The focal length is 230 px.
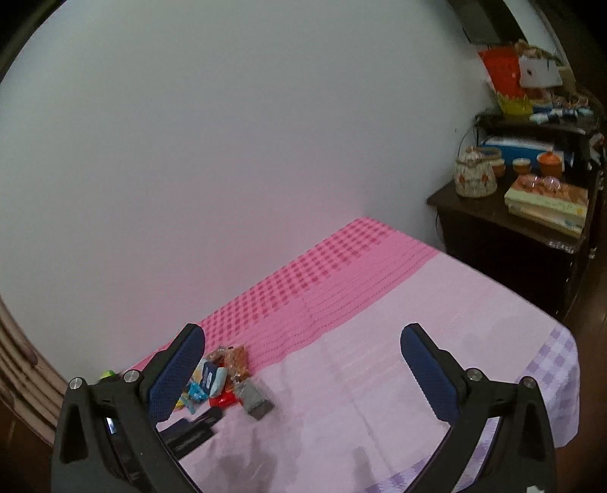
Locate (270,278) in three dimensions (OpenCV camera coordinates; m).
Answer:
(-0.085, 0.051, 0.608)

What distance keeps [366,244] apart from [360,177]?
0.668ft

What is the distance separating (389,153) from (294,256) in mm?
393

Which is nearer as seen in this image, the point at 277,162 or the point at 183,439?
the point at 183,439

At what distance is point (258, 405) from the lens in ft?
0.89

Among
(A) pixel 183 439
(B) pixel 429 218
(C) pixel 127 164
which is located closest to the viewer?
(A) pixel 183 439

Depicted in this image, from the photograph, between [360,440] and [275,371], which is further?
[275,371]

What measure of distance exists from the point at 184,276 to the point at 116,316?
1.023 feet

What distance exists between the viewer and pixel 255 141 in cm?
49.3

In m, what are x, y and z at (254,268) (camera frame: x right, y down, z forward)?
(-0.128, 0.025, 0.607)

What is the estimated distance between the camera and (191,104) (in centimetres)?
41.7

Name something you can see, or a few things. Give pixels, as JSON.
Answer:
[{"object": "cluttered side cabinet", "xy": [505, 243]}]

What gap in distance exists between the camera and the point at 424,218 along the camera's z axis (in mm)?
676

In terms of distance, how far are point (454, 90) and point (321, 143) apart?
1.869 feet

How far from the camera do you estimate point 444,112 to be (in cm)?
55.1

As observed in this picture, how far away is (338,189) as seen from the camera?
0.58m

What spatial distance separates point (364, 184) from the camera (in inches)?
23.27

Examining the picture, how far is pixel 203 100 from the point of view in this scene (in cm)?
42.1
